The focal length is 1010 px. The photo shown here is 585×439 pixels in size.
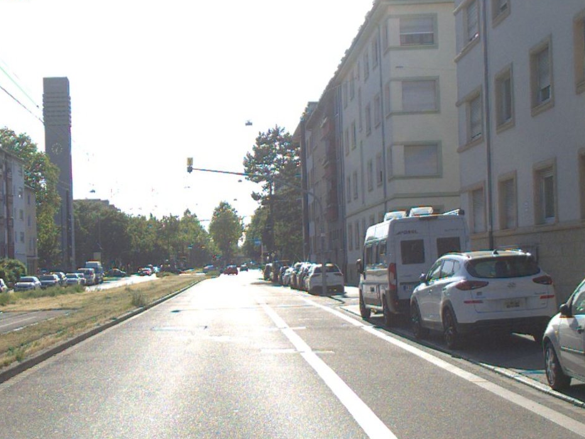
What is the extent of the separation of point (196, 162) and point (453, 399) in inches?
1535

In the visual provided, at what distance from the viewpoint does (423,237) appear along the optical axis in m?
24.1

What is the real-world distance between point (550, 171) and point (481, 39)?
7.73m

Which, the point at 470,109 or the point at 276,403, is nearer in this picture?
the point at 276,403

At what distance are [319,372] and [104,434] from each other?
20.2 feet

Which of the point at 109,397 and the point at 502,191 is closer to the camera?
the point at 109,397

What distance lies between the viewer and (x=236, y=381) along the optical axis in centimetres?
1347

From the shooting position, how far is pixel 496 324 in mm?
17656

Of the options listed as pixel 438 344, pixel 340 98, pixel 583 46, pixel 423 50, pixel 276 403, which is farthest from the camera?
pixel 340 98

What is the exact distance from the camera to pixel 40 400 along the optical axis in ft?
37.4

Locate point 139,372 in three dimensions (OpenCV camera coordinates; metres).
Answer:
(-2.22, 2.11, 14.54)

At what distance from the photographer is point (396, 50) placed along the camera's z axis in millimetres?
52118

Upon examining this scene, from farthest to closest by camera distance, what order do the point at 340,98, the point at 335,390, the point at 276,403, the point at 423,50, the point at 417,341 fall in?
1. the point at 340,98
2. the point at 423,50
3. the point at 417,341
4. the point at 335,390
5. the point at 276,403

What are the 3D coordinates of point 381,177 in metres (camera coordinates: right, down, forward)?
(4.97, -2.24, 57.49)

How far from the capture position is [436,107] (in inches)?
2056

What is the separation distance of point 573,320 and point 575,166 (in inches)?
562

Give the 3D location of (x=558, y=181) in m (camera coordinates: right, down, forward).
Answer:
(6.80, -0.92, 26.63)

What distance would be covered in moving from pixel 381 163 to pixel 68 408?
4755 cm

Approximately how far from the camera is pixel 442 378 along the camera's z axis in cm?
1412

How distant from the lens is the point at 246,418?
33.4ft

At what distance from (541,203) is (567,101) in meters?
3.48

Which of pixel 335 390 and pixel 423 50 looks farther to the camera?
pixel 423 50

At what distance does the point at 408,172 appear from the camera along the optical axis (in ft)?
171
